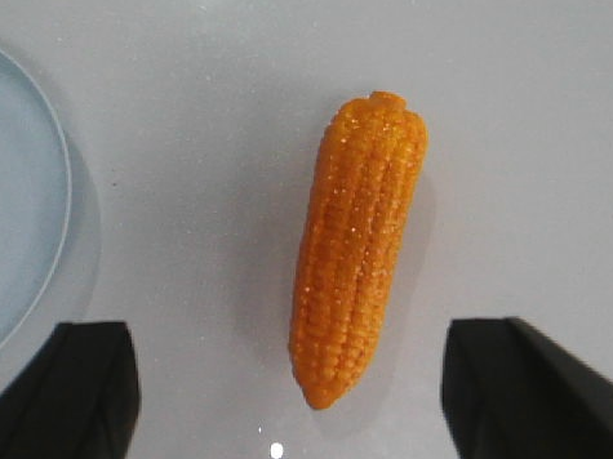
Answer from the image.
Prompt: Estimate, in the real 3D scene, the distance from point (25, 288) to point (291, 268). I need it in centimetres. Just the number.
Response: 12.9

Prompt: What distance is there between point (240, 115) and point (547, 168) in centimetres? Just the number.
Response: 15.1

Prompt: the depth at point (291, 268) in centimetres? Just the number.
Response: 30.6

